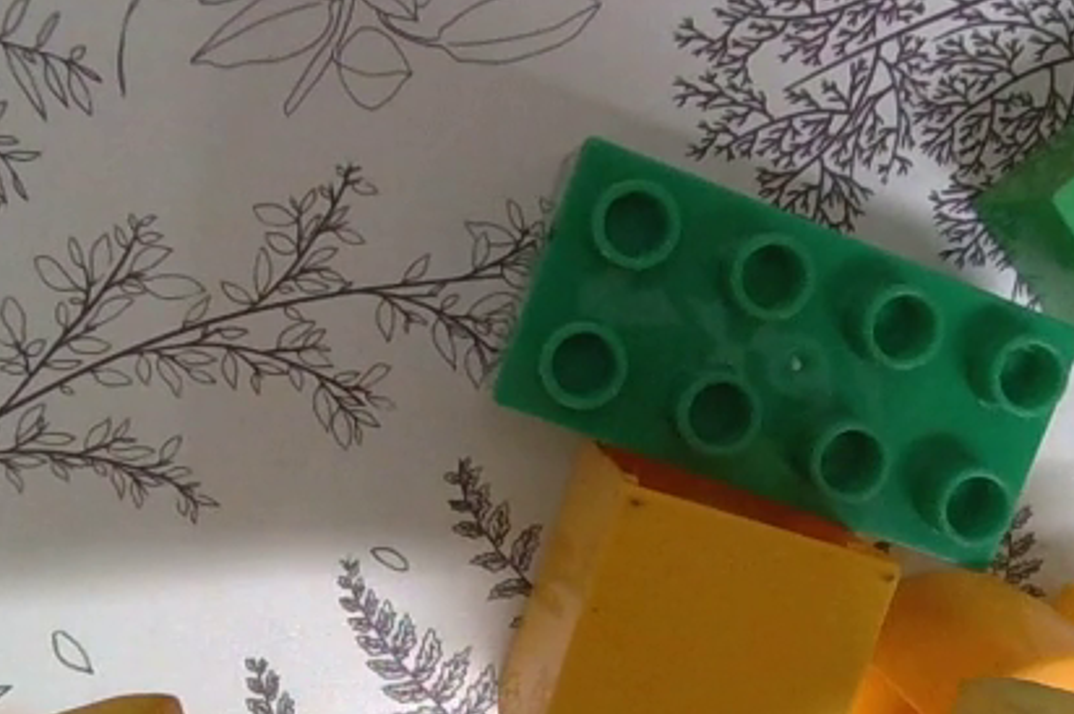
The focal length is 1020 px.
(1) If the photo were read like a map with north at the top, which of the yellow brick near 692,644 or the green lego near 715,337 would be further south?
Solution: The yellow brick.
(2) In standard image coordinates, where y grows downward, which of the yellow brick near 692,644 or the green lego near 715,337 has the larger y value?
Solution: The yellow brick.
